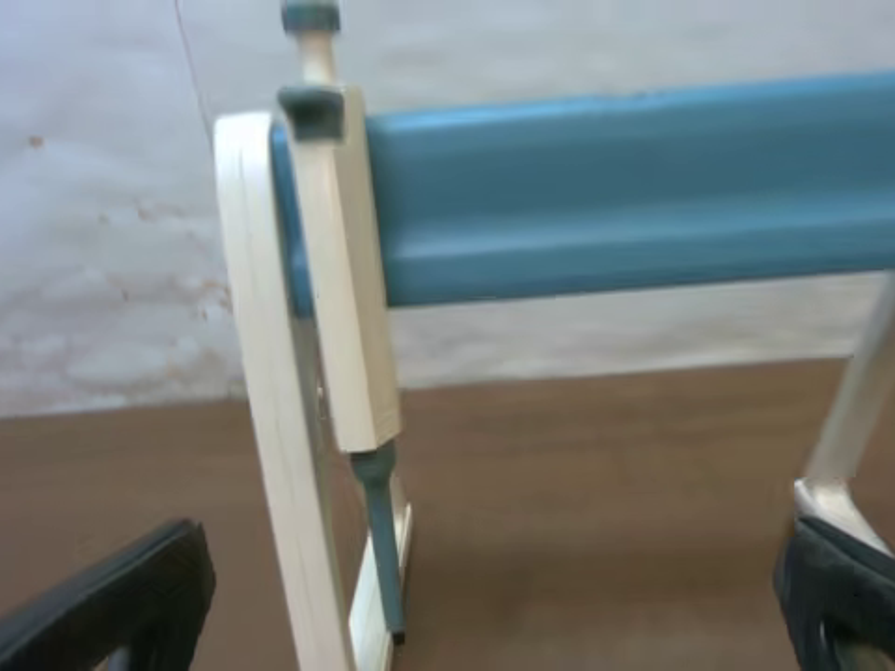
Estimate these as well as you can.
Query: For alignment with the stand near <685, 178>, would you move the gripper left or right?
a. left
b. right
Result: b
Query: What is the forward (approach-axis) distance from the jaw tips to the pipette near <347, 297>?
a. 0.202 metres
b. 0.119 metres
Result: b
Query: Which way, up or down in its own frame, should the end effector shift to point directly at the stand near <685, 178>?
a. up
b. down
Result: a
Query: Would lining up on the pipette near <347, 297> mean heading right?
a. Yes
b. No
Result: b
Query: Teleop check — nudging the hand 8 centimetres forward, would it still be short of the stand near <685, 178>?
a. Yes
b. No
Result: a
